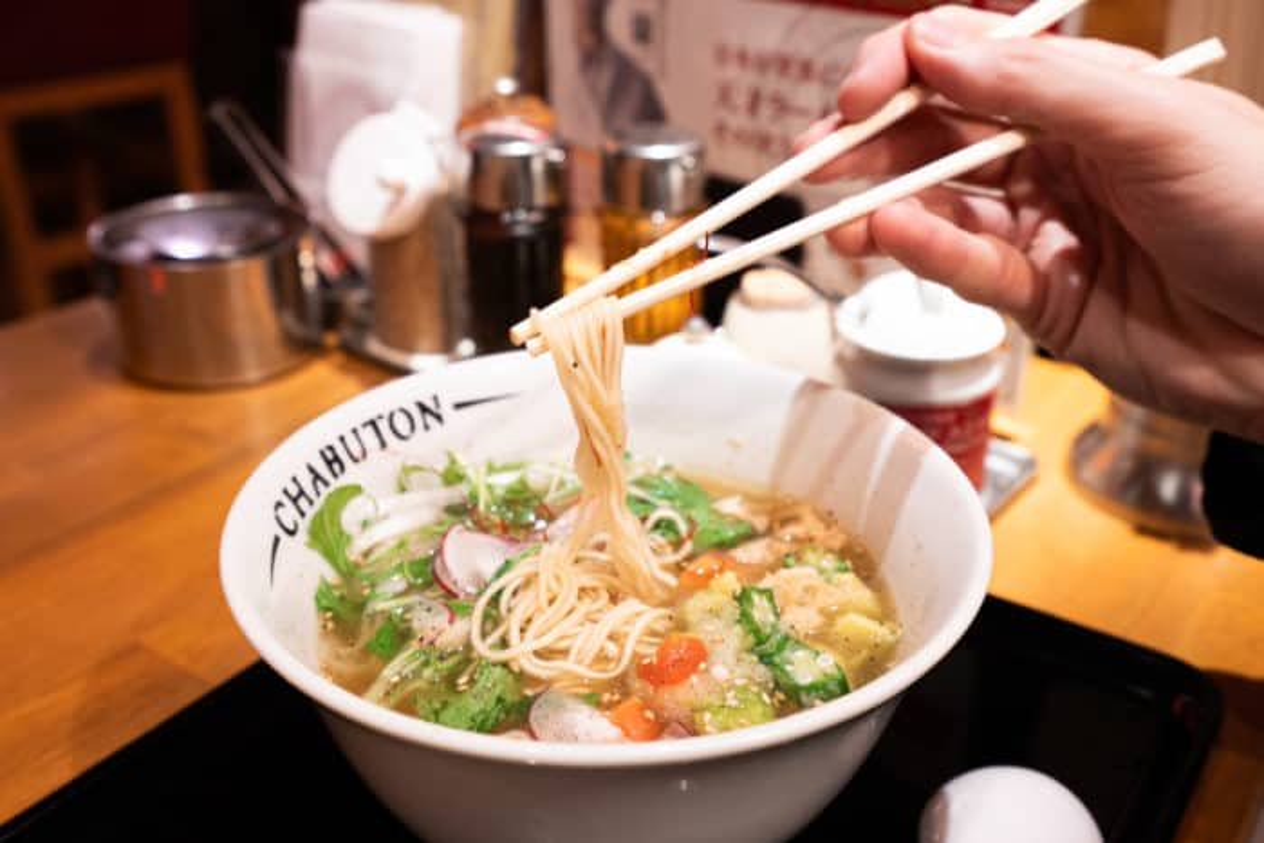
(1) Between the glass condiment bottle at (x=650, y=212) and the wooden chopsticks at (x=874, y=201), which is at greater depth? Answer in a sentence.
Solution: Looking at the glass condiment bottle at (x=650, y=212) and the wooden chopsticks at (x=874, y=201), the one further back is the glass condiment bottle.
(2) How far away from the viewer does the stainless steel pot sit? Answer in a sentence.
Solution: The stainless steel pot lies at roughly 0.730m from the camera.
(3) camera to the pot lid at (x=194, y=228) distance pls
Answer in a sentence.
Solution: The depth at the pot lid at (x=194, y=228) is 0.772m.
